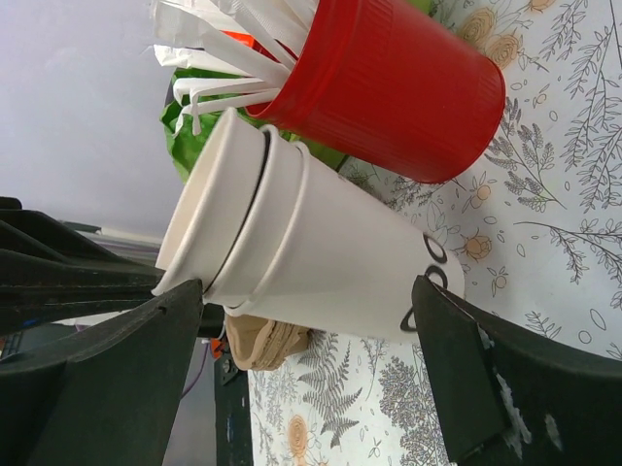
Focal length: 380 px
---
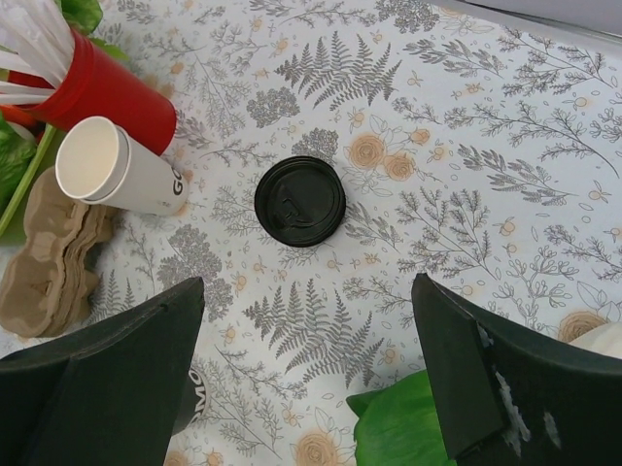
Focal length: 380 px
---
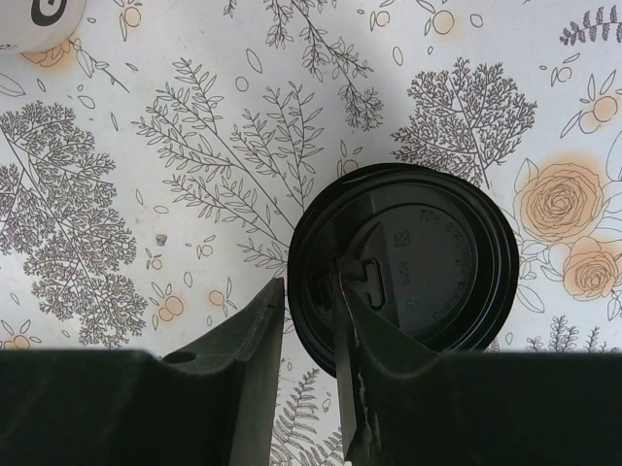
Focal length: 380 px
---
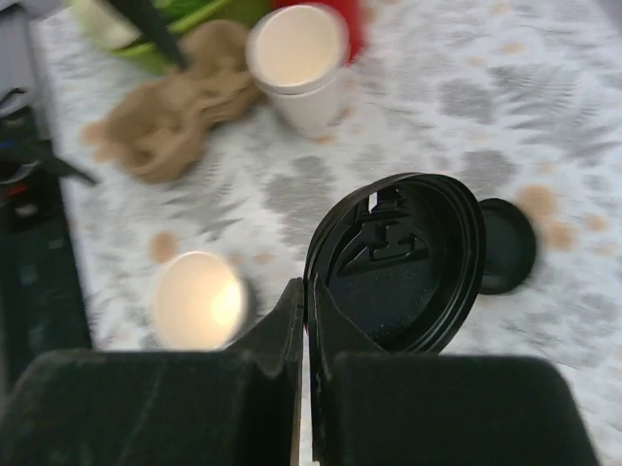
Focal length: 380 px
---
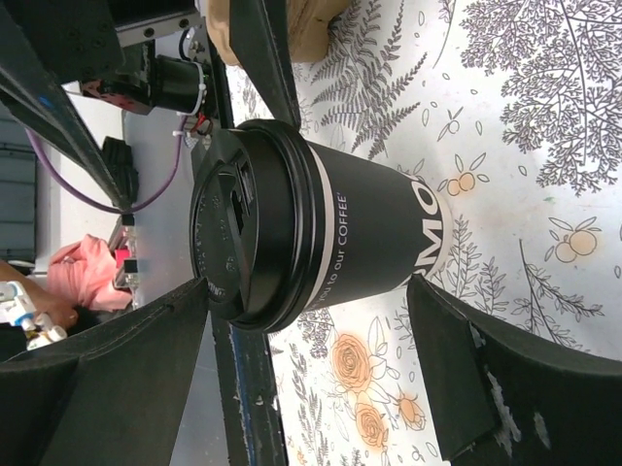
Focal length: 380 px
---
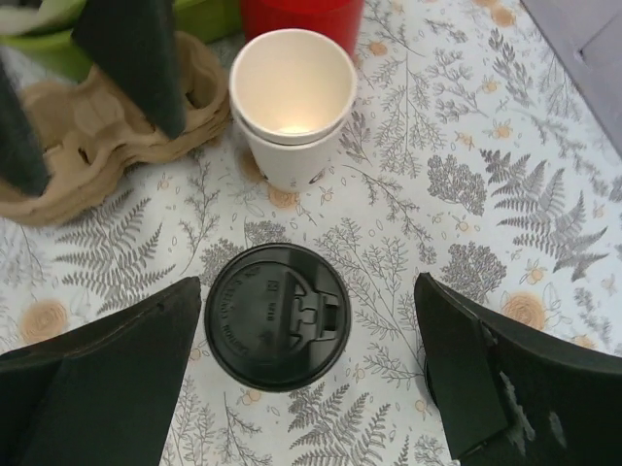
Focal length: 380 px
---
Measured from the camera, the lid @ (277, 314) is 0.222 metres away.
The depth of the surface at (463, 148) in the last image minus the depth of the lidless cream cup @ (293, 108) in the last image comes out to 0.128 metres.
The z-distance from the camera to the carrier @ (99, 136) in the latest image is 0.305 metres.
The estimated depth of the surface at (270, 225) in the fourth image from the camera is 0.449 metres.
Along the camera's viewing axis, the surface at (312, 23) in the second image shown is 0.476 metres out.
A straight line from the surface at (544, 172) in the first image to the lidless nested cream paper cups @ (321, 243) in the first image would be 0.160 metres long.
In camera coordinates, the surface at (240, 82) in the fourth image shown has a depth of 0.423 metres.
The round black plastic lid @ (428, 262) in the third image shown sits 0.179 metres from the camera.
